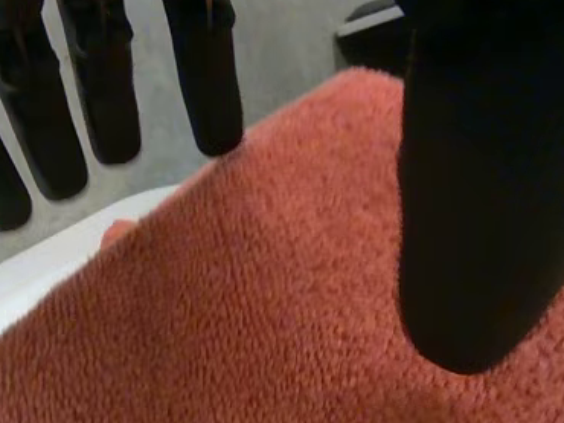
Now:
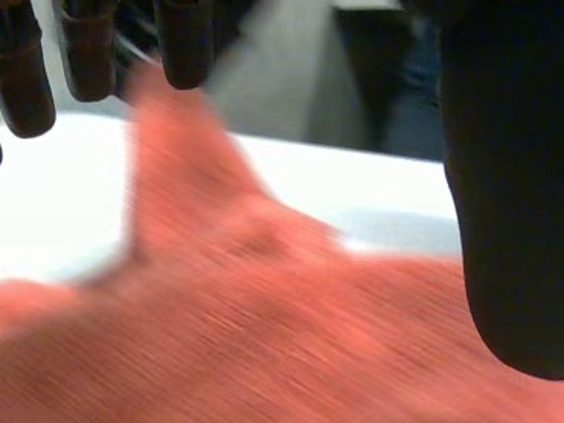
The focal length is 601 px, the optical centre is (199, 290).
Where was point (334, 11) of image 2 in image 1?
[335, 39]
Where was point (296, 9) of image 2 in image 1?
[306, 45]
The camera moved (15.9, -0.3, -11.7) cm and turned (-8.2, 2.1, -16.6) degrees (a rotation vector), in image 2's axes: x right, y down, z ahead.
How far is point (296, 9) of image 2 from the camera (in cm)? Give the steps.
Match in image 1: (306, 45)
Lens distortion: small
With the camera's turn undone = (306, 45) rotated by (8.2, -2.1, 16.6) degrees = (372, -17)
Parallax in x = 372 − 296 = 76 px
Pixels from centre = 372 − 199 = 173 px
Depth = (focal length × move right − pixels from centre × move ahead) ÷ parallax = (601 × 15.9 − 173 × (-11.7)) ÷ 76 = (9555.9 − (-2024.1)) ÷ 76 = 11580 ÷ 76 = 152.4 cm
